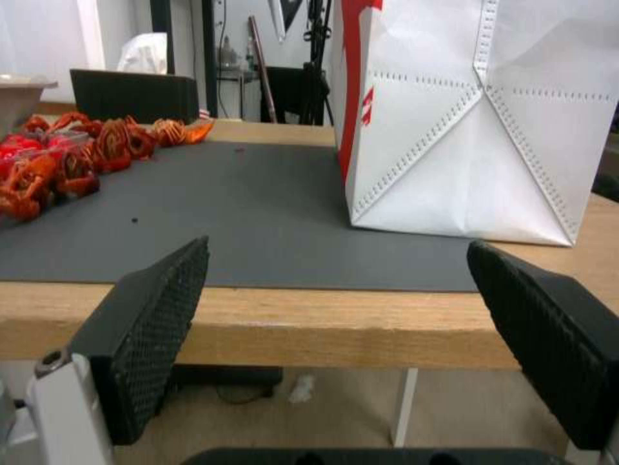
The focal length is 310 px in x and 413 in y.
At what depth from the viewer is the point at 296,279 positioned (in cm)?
20.1

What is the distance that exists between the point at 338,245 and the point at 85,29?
2.562 feet

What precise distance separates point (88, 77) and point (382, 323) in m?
0.750

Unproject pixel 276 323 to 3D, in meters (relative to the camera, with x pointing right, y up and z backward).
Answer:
(-0.019, -0.036, -0.169)

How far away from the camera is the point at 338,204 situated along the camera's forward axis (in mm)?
319

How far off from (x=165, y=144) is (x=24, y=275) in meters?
0.336

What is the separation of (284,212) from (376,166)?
93mm

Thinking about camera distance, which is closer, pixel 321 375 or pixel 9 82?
pixel 9 82

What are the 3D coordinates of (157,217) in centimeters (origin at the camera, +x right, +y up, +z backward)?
(-13.8, 1.1, -27.8)

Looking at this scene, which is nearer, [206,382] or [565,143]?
[565,143]

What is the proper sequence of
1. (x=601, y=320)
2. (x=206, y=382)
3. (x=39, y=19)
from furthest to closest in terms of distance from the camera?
(x=206, y=382)
(x=39, y=19)
(x=601, y=320)

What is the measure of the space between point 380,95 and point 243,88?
1.902 metres

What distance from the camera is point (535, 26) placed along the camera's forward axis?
225 millimetres

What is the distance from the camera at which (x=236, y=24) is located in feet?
8.483

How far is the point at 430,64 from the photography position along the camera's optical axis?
23.4 cm

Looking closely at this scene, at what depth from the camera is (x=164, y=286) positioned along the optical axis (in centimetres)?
8.7

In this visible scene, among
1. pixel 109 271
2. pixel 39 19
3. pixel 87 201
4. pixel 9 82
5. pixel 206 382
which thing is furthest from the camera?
pixel 206 382

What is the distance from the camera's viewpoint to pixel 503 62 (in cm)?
23.2

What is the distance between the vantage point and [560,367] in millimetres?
79

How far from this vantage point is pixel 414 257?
233 mm

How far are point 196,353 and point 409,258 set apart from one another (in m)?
0.154

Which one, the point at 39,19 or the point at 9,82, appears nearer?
the point at 9,82

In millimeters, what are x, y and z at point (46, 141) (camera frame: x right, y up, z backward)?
(-308, 81, -358)
